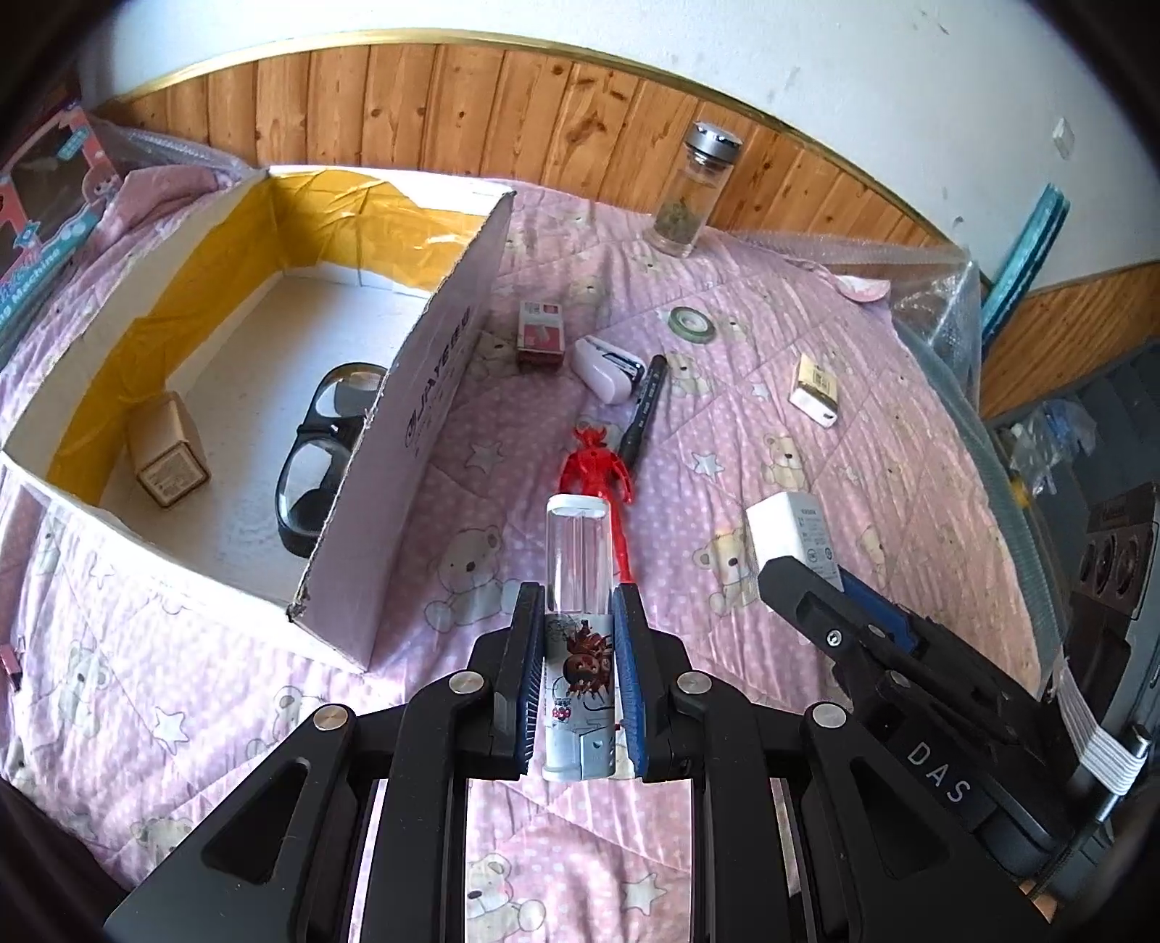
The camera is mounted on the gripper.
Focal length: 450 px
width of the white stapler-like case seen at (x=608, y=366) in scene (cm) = 6
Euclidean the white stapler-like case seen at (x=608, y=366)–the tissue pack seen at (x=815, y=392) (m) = 0.23
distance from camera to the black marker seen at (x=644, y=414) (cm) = 33
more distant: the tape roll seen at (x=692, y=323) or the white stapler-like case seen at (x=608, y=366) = tape roll
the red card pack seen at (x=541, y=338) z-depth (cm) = 34
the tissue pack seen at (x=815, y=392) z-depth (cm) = 40
